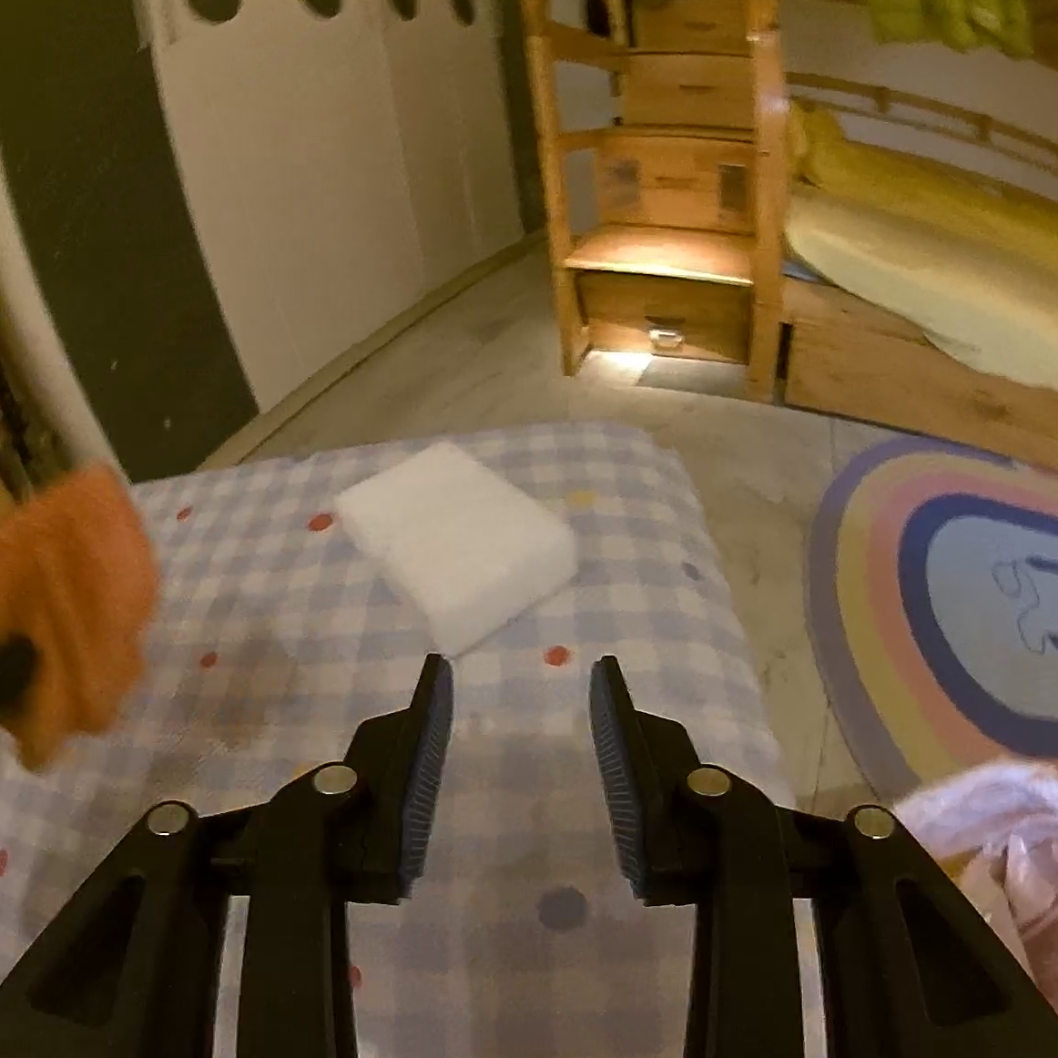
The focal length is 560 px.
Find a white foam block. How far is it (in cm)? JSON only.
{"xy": [458, 542], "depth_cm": 22.5}
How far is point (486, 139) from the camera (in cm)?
173.1
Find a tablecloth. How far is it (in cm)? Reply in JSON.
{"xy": [294, 646], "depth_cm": 23.0}
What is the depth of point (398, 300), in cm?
158.6
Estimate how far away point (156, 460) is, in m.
0.98
